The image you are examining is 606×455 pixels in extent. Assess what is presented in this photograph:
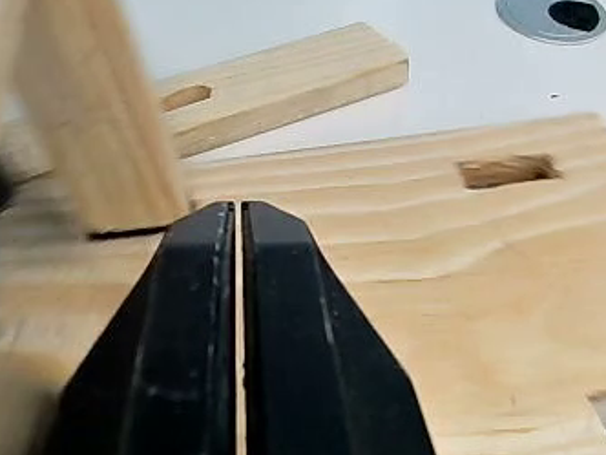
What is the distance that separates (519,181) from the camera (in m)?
0.238

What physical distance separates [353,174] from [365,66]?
0.216 feet

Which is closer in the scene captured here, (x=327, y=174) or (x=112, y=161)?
(x=112, y=161)

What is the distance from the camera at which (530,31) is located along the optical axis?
12.63 inches

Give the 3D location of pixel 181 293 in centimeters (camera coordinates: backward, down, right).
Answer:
(-6.9, 0.8, -1.5)

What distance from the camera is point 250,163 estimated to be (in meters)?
0.237

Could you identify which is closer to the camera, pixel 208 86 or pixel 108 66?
pixel 108 66

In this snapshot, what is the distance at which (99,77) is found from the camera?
151 mm

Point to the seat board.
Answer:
[455, 273]

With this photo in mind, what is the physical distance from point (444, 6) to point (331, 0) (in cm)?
6.5

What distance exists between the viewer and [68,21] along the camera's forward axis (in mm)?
136

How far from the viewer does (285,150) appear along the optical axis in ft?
0.819

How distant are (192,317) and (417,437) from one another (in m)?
0.028

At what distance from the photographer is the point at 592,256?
8.35 inches

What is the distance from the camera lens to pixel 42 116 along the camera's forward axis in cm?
15.7

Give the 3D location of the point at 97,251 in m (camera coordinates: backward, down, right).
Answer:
(-0.194, 0.009, -0.074)

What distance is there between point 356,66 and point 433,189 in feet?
0.254
